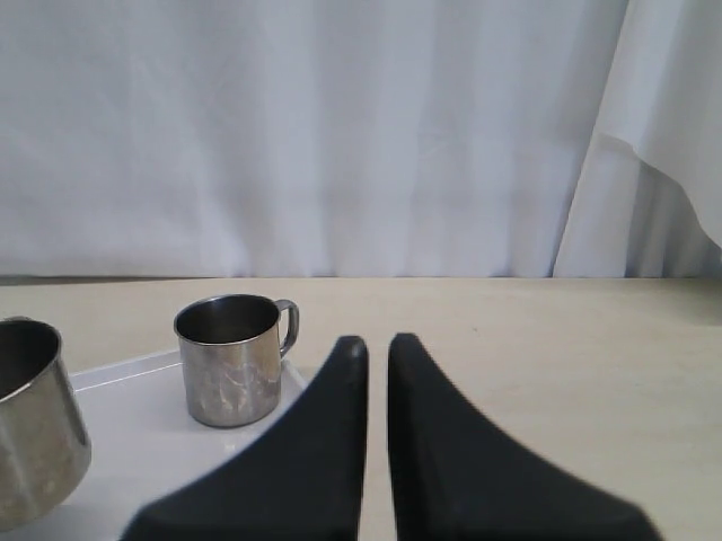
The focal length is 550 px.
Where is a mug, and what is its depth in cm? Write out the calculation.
Pixel: (231, 354)
Edges: (236, 294), (236, 425)
Size in the image = 425 - 294 = 131 px
Real size ≈ 10.7 cm
Distance = focal length * real size / size in the image = 550 * 10.7 / 131 = 44.9 cm
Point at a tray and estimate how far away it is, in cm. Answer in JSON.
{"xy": [151, 450], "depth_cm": 41.8}
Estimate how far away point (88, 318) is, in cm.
60.5
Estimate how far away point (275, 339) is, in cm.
45.4
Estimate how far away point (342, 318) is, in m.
0.626
